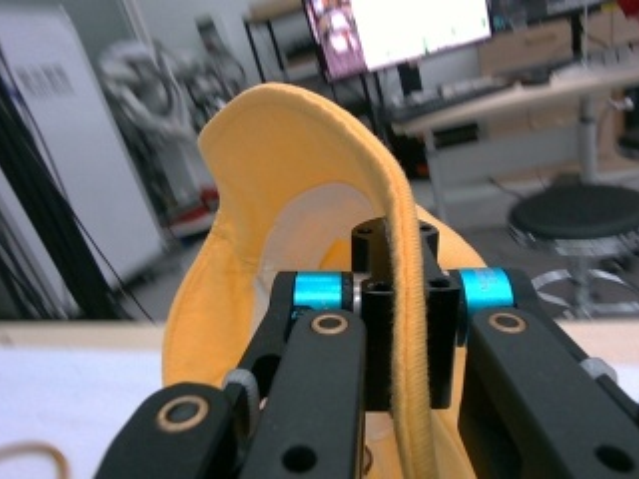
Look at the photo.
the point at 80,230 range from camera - 138.3 centimeters.
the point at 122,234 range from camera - 233.7 centimeters.
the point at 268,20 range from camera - 297.8 centimeters.
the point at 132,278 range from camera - 237.6 centimeters.
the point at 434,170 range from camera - 170.6 centimeters.
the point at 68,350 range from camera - 51.2 centimeters.
